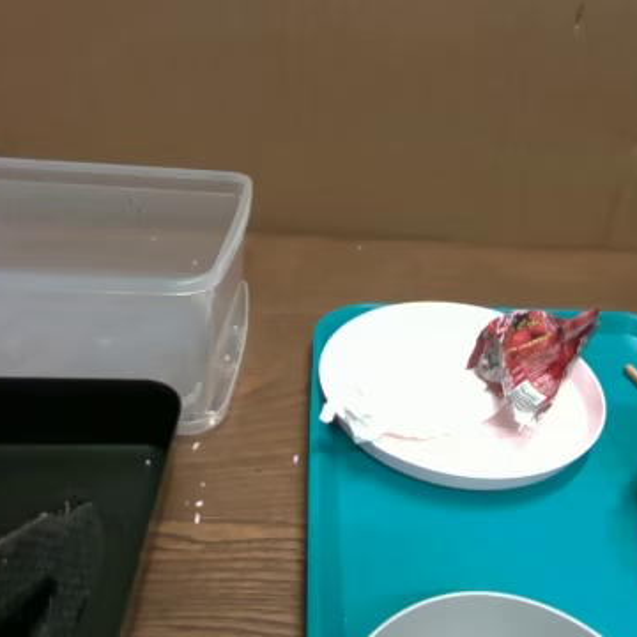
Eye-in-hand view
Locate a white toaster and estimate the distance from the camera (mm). Not in the image
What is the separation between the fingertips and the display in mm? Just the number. Not in view
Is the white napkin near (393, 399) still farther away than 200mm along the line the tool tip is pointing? Yes
